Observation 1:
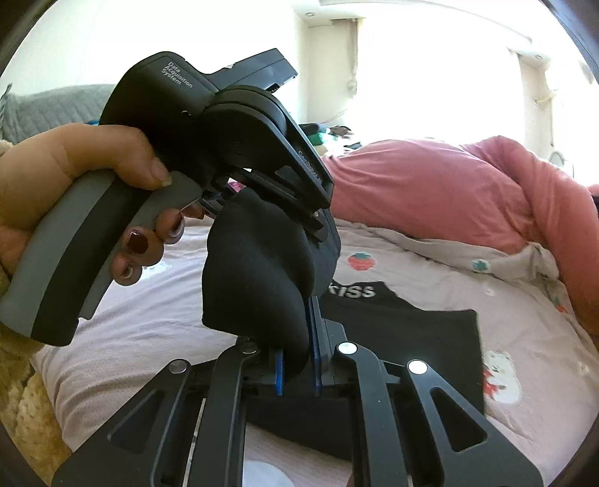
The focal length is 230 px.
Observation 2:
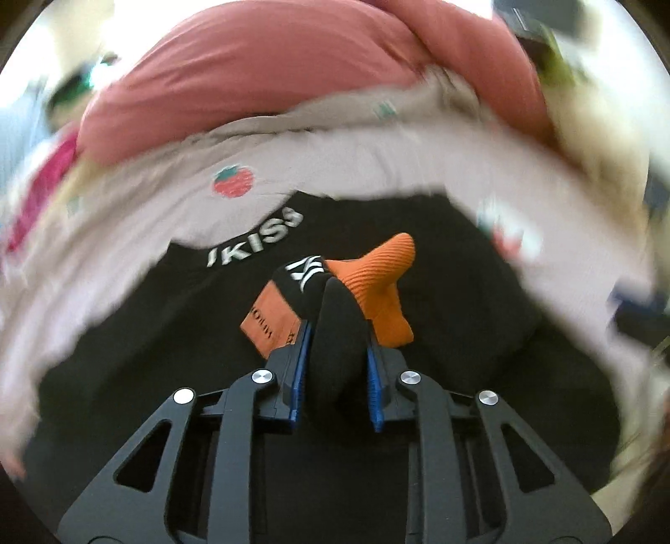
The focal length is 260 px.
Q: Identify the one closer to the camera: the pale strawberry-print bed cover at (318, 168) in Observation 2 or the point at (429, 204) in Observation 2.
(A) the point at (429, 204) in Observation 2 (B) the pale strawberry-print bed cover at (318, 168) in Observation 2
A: A
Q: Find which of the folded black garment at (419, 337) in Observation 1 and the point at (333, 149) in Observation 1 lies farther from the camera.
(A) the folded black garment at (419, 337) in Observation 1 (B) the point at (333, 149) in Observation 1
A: B
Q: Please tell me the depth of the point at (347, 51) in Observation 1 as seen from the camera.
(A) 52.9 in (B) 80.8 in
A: B
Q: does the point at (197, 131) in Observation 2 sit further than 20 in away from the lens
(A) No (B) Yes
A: A
